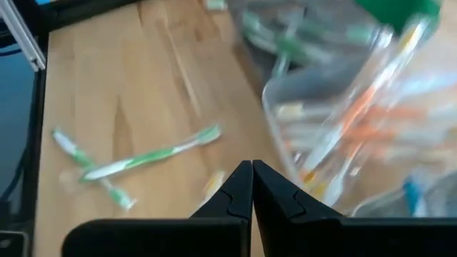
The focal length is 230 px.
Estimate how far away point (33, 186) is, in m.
0.297
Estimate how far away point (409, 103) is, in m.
0.220
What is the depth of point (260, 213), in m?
0.083
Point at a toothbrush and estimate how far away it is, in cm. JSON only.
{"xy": [208, 135], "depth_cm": 30.2}
